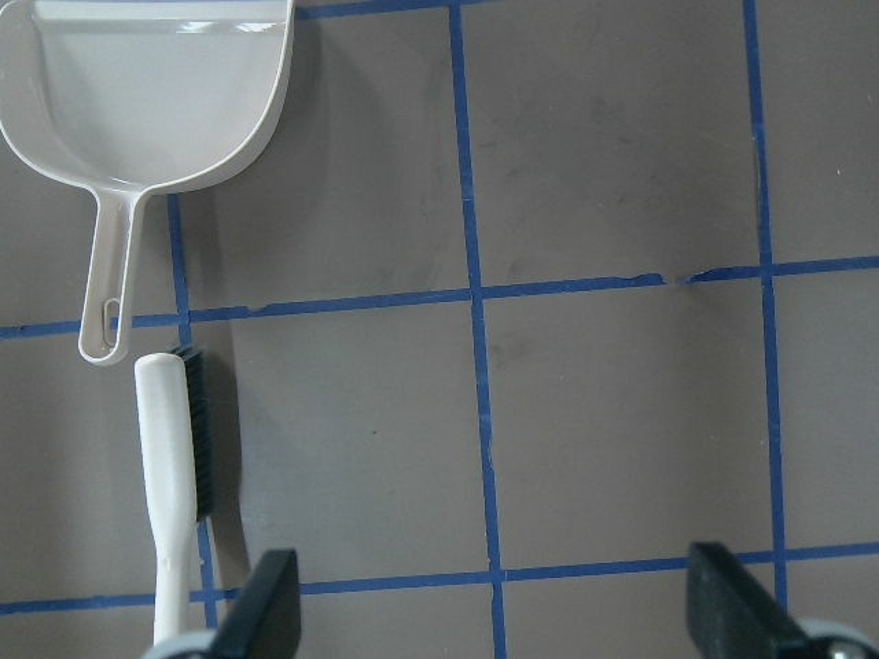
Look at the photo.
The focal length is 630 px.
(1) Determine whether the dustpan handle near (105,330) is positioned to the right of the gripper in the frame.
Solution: nope
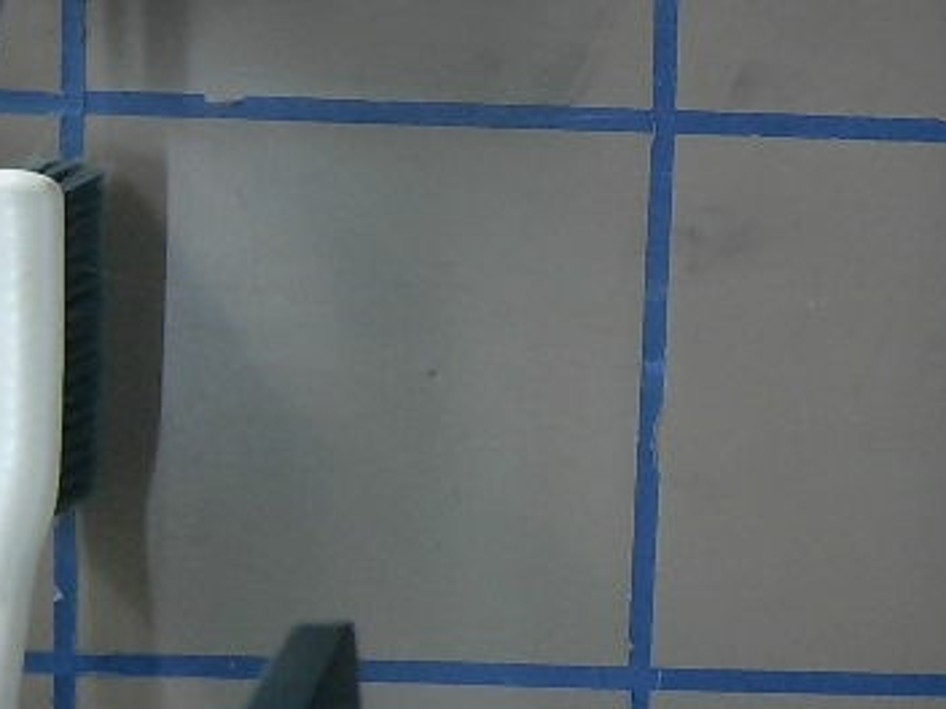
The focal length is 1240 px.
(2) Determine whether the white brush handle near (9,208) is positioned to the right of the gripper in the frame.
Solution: nope
